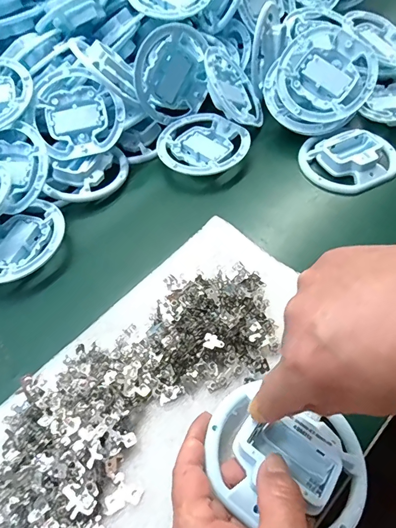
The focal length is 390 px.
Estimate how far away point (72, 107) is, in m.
0.424
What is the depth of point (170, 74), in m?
0.441
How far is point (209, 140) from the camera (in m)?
0.443
